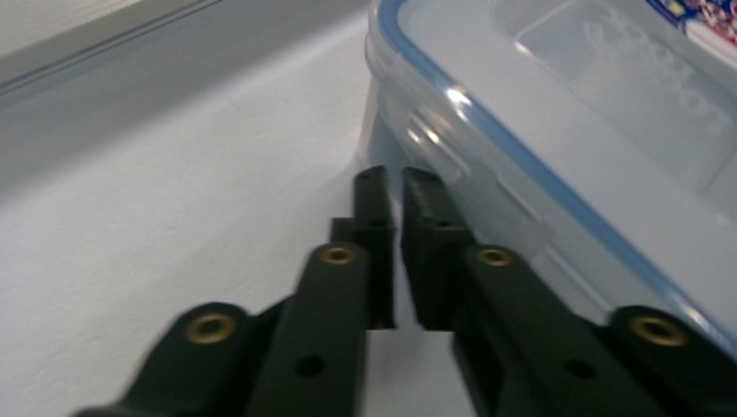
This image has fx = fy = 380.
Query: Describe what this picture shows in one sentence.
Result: A dark gripper with its fingers nearly closed points down at a white surface, next to a clear plastic container with a blue rim.
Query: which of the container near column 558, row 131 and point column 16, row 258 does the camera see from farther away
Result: The container near column 558, row 131
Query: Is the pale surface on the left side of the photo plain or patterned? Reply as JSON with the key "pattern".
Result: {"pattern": "plain"}
